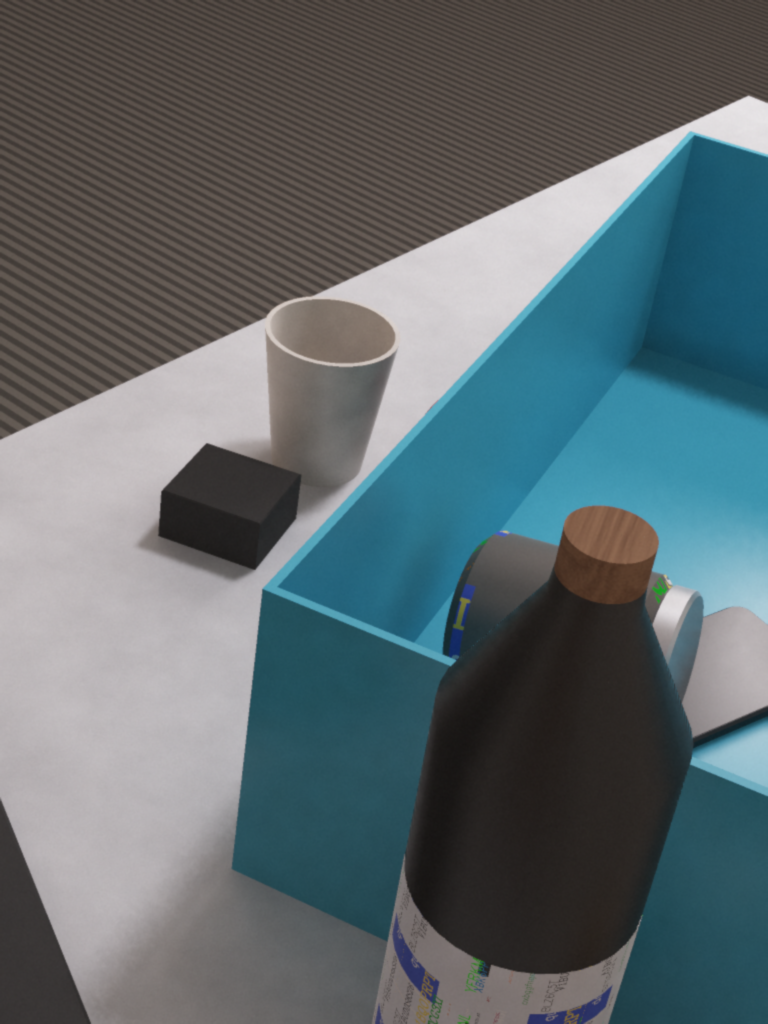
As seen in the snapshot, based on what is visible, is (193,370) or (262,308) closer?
(193,370)

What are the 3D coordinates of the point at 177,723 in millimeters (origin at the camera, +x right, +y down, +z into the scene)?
(-106, 109, 896)

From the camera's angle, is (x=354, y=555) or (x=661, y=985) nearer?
(x=661, y=985)

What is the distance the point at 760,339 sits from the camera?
1.227 meters

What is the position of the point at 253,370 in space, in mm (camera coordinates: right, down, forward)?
(-89, -96, 1183)

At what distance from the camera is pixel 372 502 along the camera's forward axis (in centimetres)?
80.4

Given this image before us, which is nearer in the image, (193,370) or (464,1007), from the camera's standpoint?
(464,1007)

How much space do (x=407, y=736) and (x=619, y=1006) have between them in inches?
6.02

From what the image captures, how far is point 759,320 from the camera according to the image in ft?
4.004

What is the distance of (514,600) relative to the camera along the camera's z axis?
2.856ft

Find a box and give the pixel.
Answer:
(229, 505)

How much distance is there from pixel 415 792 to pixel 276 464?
1.268 ft

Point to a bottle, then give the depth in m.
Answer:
(542,799), 0.550 m

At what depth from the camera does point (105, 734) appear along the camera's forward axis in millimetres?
882

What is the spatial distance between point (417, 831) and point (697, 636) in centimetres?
34.1

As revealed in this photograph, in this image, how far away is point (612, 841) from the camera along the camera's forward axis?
56.1 centimetres

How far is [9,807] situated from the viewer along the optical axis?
2.737ft

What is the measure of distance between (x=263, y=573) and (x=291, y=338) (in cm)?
16.3

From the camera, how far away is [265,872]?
2.660ft
